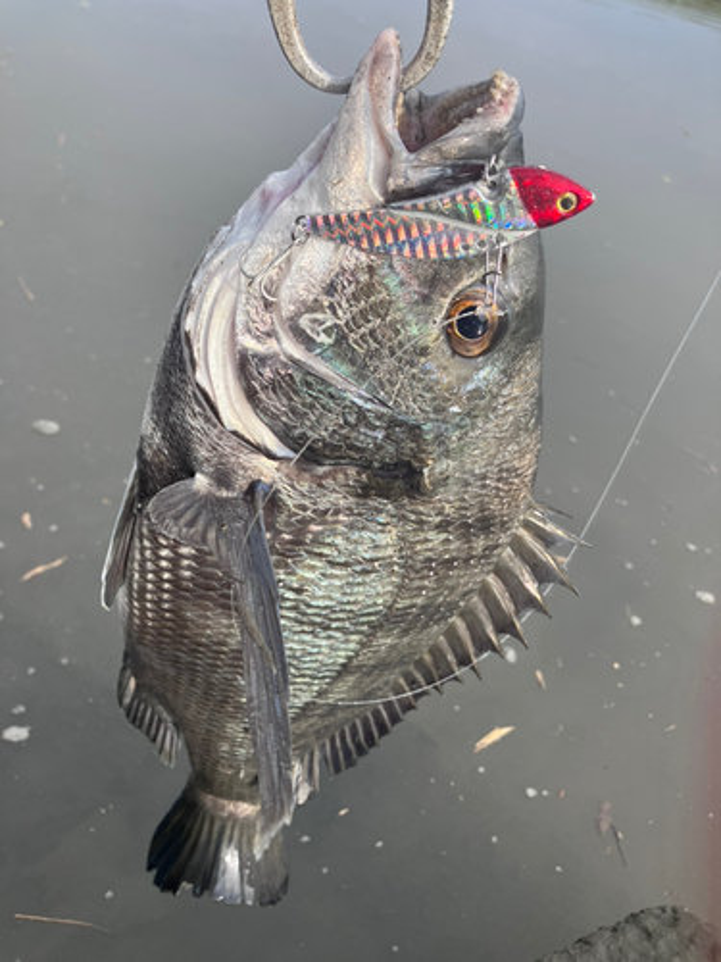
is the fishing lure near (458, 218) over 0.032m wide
no
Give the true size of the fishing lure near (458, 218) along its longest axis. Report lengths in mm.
approximately 72mm
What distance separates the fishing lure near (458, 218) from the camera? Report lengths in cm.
approximately 22.5cm
